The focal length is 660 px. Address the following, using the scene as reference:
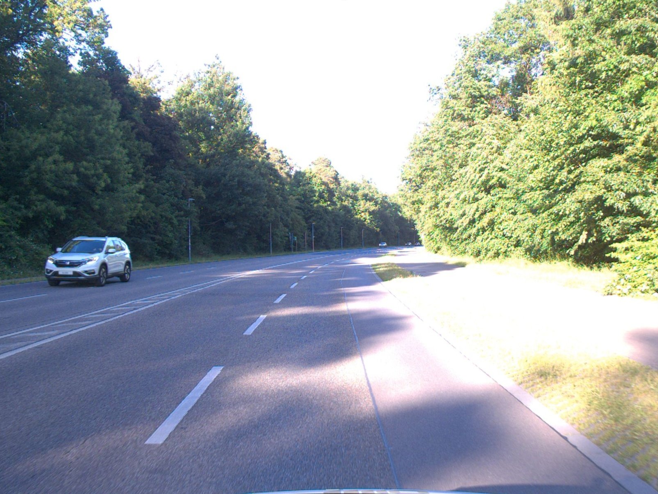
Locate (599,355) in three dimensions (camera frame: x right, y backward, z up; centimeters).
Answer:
(353, -862, -136)

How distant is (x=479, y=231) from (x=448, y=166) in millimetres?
18039

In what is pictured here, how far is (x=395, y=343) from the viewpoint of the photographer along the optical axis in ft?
33.4

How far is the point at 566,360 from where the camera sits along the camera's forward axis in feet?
27.4

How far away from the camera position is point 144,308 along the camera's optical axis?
50.1ft

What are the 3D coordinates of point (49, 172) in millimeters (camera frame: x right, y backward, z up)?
(-14209, -34051, 3617)

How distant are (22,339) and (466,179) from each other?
113 feet

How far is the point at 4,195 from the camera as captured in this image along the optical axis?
34.7 metres

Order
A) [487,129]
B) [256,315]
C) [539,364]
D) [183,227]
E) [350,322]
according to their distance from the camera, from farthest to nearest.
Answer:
[183,227], [487,129], [256,315], [350,322], [539,364]

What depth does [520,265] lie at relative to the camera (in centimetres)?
3315

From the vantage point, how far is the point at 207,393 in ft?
22.1

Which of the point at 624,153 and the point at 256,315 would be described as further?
the point at 624,153

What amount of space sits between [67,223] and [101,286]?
57.4ft

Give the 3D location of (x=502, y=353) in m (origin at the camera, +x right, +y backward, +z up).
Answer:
(2.44, -9.32, -1.42)

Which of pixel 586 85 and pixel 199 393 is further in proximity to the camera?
pixel 586 85

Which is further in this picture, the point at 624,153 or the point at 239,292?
the point at 239,292

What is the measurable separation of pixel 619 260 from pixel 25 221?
3000 cm

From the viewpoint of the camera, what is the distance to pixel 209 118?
6957cm

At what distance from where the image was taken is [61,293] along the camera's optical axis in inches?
783

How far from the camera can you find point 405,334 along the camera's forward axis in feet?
37.1

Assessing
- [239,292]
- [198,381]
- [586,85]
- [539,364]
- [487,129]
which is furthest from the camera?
[487,129]

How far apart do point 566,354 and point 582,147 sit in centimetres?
1369

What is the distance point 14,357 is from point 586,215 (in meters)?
18.1
